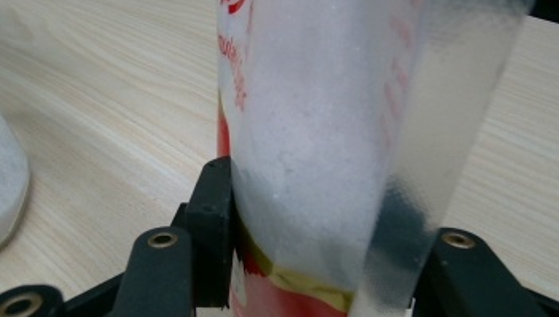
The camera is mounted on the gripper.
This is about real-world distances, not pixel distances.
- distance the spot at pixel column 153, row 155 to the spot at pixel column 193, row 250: 13.3 cm
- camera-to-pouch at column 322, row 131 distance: 5.5 cm
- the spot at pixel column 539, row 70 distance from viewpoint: 30.0 cm
